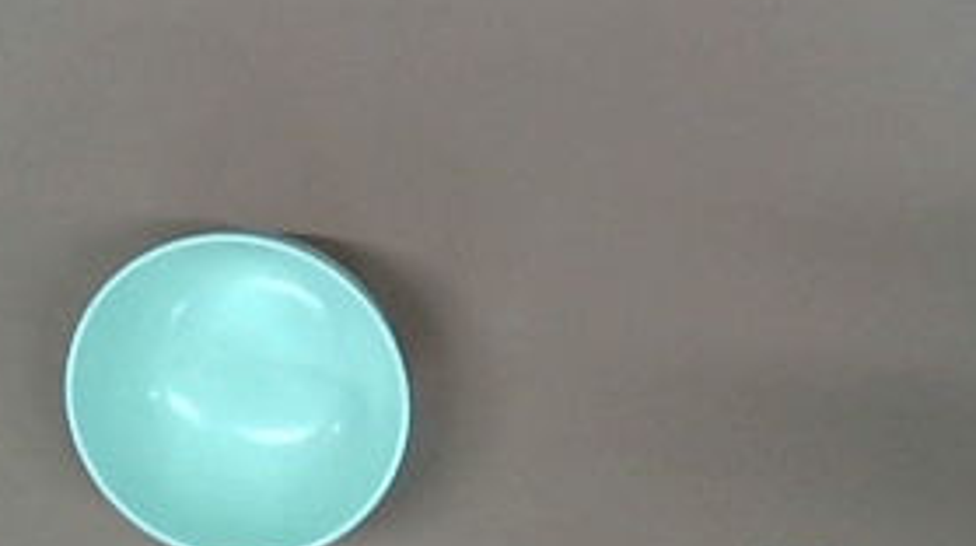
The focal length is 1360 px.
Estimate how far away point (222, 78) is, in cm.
55.4
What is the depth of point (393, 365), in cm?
54.5
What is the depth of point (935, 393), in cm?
55.5
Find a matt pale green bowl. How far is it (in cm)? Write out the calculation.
Pixel: (236, 397)
Edge pixels: (68, 399), (407, 399)
Size in the image = 407 − 68 = 339 px
Real size ≈ 13.5 cm
Depth = focal length × real size ÷ size in the image = 1360 × 13.5 ÷ 339 = 54.2 cm
